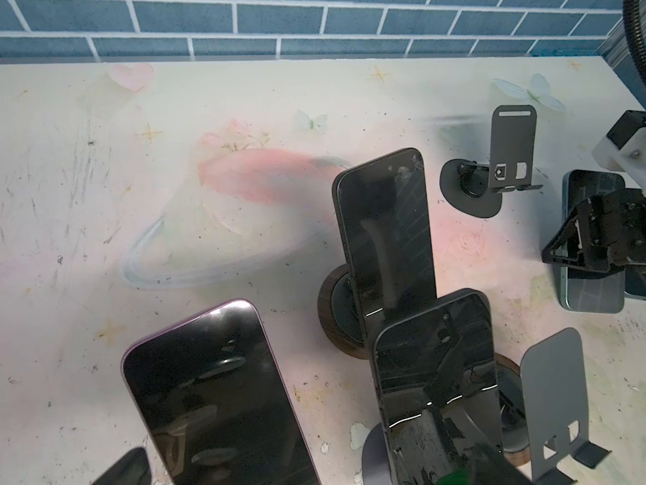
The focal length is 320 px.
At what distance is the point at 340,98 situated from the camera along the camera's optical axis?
0.469 m

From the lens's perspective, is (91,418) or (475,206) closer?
(91,418)

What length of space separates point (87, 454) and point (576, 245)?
0.475 m

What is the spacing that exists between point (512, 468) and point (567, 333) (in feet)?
0.645

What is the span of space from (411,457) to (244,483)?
0.093m

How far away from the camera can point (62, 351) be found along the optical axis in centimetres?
25.6

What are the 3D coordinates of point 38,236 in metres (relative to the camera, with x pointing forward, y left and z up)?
(0.298, 0.273, 0.005)

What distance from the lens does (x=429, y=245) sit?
252 millimetres

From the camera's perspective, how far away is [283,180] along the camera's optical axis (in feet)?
1.259

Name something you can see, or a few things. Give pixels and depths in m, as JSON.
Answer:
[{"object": "counter", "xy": [8, 206], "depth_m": 0.307}, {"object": "purple phone", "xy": [222, 416], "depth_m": 0.163}]

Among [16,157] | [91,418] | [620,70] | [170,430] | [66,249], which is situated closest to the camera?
[170,430]

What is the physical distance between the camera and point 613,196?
1.001ft

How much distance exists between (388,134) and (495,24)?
30.4 centimetres

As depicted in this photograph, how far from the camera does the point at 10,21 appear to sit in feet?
1.287

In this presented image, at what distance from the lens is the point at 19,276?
0.278 meters

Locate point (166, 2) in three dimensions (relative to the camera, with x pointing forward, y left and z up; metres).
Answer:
(0.422, 0.197, 0.277)

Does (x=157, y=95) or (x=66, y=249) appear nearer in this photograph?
(x=66, y=249)

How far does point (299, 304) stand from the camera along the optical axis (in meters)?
0.315
